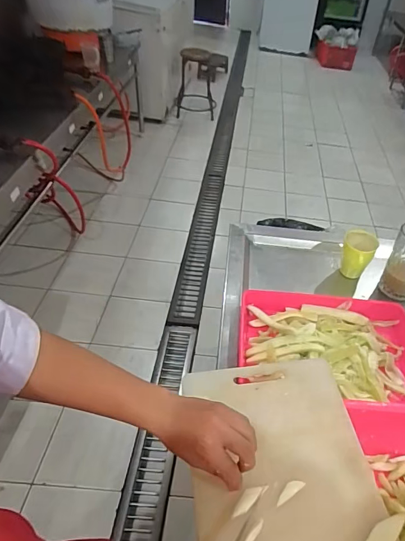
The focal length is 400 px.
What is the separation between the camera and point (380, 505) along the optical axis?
0.44 meters

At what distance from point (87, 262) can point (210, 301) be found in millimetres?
717

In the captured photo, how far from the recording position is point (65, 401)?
46.1 centimetres

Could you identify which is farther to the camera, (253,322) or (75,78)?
(75,78)

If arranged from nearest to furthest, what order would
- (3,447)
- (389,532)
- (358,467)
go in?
(389,532), (358,467), (3,447)

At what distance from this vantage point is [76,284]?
2.16m

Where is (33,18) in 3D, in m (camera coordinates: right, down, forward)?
(-0.873, -1.312, 2.366)

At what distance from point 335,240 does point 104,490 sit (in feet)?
3.73

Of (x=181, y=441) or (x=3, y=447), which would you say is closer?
(x=181, y=441)

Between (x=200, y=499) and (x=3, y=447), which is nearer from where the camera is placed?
(x=200, y=499)

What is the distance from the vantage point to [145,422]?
1.526ft

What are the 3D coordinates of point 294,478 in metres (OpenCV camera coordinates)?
(0.115, 0.262, 0.469)

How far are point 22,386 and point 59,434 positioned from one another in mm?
1187

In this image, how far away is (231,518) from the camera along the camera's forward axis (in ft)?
1.44

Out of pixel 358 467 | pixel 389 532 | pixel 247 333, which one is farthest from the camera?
pixel 247 333

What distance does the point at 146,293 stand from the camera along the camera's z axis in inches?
85.74

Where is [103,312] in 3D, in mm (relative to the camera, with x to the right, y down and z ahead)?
(-468, 218, 2005)

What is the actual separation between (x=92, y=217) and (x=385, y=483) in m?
2.27

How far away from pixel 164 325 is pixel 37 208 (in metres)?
1.12

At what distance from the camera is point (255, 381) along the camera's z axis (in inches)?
22.99

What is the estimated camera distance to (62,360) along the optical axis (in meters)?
0.46

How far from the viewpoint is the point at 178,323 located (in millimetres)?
1939

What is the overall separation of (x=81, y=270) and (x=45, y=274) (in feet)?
0.59
